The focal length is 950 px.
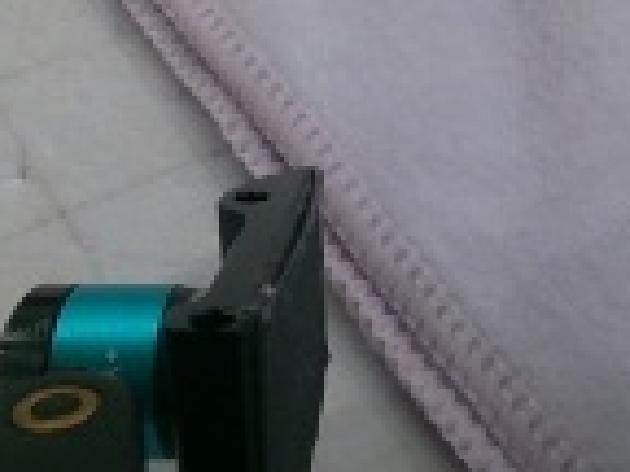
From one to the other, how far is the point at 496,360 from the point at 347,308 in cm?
2.0

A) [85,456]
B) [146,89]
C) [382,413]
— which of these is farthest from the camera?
[146,89]

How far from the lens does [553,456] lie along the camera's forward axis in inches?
4.42

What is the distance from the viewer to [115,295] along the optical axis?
0.082 meters

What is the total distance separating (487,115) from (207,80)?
0.042 m

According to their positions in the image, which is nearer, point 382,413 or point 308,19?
point 382,413

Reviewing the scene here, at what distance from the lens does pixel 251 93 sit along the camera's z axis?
13.8 centimetres

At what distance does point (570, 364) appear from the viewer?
122mm

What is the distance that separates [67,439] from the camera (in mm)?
67

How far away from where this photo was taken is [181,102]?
137mm

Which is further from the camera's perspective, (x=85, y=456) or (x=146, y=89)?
(x=146, y=89)

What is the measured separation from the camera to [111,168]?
129 mm

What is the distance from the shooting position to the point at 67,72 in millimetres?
137

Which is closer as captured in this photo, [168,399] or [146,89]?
[168,399]

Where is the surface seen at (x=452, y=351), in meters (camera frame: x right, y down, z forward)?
(0.018, 0.014, 0.118)

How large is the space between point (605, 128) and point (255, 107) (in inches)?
2.06

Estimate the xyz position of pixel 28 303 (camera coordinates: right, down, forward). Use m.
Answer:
(-0.023, 0.006, 0.082)

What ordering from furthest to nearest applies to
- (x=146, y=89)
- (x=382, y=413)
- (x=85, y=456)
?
(x=146, y=89) > (x=382, y=413) > (x=85, y=456)

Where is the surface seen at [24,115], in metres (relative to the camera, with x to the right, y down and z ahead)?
(-0.038, -0.016, 0.131)

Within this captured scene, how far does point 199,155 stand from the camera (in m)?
0.132

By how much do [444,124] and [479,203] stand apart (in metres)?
0.014

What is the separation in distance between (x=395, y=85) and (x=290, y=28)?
19 millimetres

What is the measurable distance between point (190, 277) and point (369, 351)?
0.080 feet
